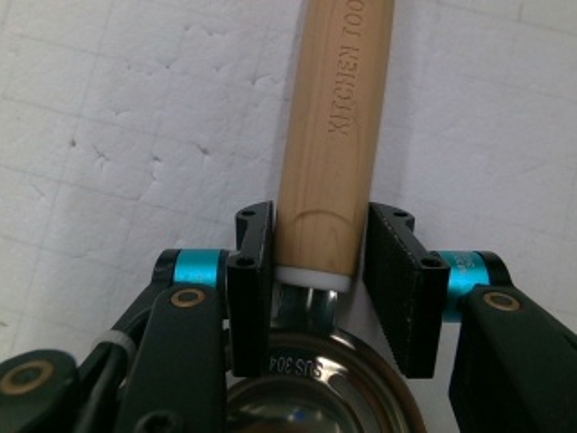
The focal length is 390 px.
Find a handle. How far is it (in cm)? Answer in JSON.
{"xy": [338, 116], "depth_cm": 8.3}
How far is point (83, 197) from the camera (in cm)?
11.2
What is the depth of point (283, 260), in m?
0.081
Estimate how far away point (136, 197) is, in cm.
11.2
